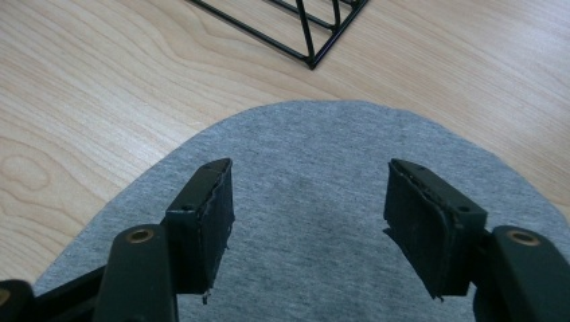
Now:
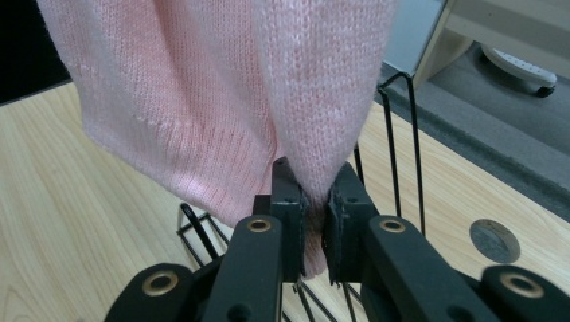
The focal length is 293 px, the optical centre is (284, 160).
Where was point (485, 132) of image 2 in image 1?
out of view
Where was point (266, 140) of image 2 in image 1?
out of view
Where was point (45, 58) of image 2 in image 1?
out of view
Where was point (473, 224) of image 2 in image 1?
out of view
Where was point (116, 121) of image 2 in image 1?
out of view
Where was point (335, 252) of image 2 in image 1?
on the gripper
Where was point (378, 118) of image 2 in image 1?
out of view
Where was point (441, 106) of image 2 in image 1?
out of view
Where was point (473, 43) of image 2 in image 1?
out of view
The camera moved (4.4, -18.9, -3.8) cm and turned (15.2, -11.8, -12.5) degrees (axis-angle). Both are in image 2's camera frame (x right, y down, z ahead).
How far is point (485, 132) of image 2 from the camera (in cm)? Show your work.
Match in image 1: out of view, so can't triangulate
Depth ≈ 124.3 cm
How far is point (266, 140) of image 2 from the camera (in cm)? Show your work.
Match in image 1: out of view, so can't triangulate
Depth ≈ 12.5 cm
